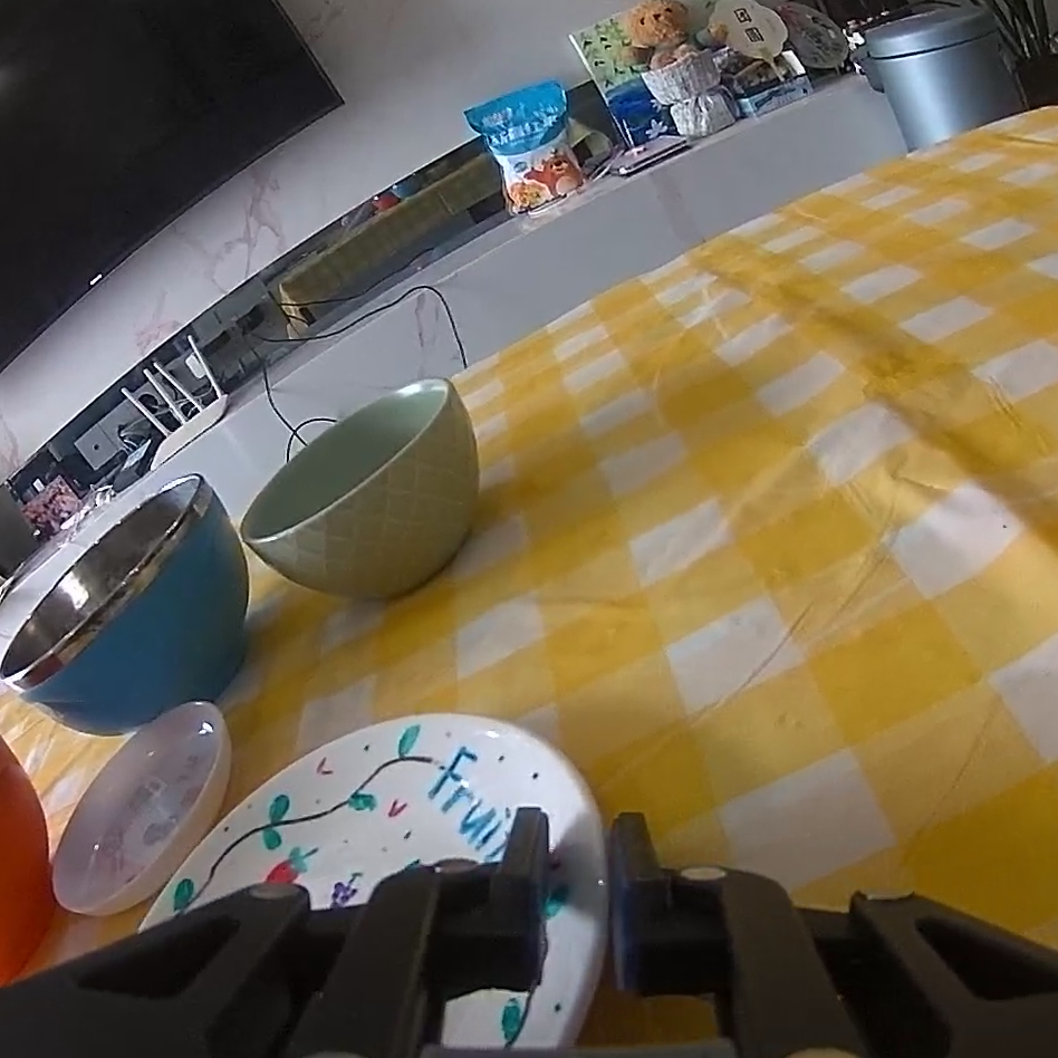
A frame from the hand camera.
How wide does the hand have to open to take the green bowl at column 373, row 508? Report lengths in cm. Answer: 7.9 centimeters.
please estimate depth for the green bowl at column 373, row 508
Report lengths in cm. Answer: 25.4 centimeters.
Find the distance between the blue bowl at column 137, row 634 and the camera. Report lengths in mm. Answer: 269 millimeters.
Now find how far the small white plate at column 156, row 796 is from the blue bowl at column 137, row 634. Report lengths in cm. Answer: 5.9 centimeters.
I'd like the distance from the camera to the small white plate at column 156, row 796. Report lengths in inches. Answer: 10.8 inches.
